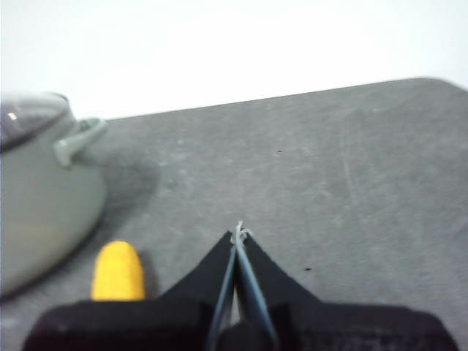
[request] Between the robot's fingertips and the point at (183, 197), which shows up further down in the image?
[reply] In the image, the robot's fingertips appear further down.
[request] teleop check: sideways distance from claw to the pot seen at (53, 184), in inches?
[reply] 6.8 in to the left or so.
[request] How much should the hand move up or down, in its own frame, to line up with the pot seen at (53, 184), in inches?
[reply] Move 1.9 in down.
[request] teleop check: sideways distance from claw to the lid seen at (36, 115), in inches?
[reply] 9.6 in to the left or so.
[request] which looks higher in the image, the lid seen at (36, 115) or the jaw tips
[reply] In the image, the lid seen at (36, 115) appears higher than the jaw tips.
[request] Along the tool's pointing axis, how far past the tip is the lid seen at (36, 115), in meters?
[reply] 0.293 m forward.
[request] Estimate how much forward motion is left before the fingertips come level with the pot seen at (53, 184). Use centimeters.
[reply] 17.9 cm more.
